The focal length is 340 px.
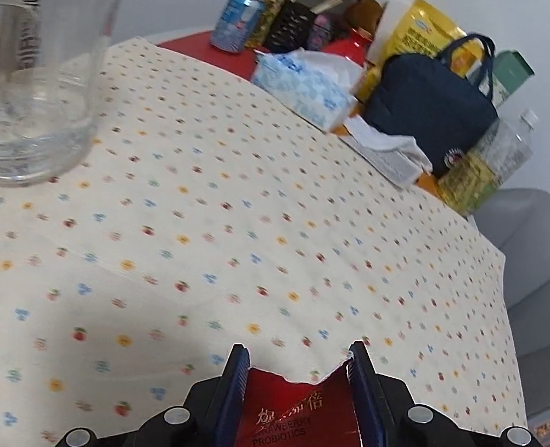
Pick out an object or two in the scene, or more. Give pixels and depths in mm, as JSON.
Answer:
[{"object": "floral-cloth bench", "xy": [132, 256], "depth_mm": 203}]

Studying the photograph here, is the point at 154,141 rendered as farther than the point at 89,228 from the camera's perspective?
Yes

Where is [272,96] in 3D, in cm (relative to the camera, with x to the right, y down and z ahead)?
(-0.5, -18.1, 46.0)

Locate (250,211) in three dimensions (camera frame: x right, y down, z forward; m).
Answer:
(-0.020, -0.011, 0.283)

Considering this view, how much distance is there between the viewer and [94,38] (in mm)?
173

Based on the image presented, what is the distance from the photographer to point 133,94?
1.084 ft

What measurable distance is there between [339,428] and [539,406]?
612mm

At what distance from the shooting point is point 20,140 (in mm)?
179

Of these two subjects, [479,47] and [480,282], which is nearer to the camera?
[480,282]

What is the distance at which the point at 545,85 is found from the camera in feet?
2.217

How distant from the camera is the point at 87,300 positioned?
169mm

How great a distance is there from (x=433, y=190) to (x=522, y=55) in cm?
57.9

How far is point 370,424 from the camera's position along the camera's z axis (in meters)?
0.077

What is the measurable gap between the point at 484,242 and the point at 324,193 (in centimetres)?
34.2

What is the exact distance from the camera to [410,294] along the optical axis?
30.8cm

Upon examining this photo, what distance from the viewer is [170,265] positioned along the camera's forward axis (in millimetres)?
213

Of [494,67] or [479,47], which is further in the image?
[494,67]

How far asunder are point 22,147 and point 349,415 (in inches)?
9.84
